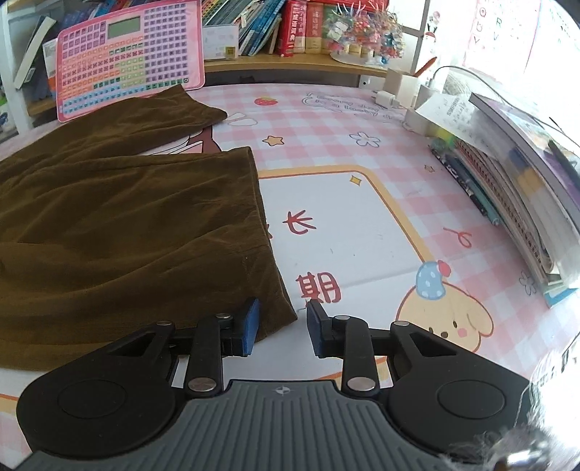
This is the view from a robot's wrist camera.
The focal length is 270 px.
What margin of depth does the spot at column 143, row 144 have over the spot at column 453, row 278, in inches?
about 3.4 in
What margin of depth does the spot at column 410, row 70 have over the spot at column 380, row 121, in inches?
about 4.1 in
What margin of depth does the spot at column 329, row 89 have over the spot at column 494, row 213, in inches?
about 8.8 in
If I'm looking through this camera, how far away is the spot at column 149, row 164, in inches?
about 9.9 in
